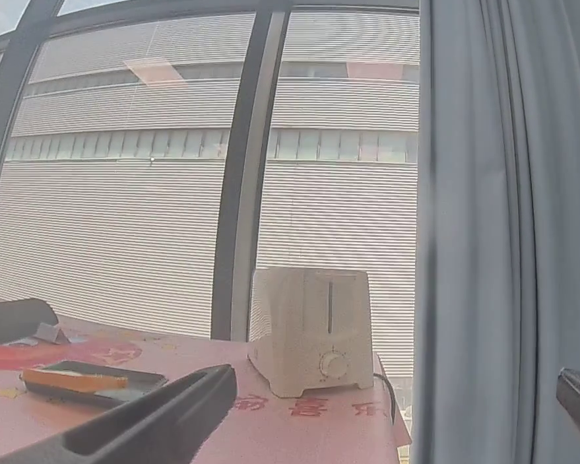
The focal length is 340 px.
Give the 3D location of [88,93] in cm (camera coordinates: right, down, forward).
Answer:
(-92.2, -57.6, 142.3)

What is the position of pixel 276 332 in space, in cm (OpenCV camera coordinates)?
(-2.1, 12.7, 43.7)

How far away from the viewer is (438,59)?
865 millimetres

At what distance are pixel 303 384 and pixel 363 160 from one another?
80.9cm

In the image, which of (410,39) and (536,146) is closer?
(536,146)

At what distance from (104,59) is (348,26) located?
3.626ft

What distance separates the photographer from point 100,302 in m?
1.25

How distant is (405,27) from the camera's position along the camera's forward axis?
43.06 inches

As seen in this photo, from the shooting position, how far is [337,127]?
110.9 cm

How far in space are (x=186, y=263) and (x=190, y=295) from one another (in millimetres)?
104

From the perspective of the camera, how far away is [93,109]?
1.40 m

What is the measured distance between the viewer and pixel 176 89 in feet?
4.25

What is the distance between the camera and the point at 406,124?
104.0cm

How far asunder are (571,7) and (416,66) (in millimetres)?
662

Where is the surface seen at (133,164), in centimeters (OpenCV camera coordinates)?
(-59.8, -24.3, 129.1)

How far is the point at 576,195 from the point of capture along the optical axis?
28.88 inches

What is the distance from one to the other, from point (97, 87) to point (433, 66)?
1392 mm

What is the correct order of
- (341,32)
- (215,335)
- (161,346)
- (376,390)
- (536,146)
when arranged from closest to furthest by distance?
(376,390)
(161,346)
(536,146)
(215,335)
(341,32)

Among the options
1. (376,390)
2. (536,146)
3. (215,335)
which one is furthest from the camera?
(215,335)

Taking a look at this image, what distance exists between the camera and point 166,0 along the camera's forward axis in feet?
4.40

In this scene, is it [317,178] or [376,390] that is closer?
[376,390]

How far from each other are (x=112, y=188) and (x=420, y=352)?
3.966 ft

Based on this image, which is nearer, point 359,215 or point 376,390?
point 376,390
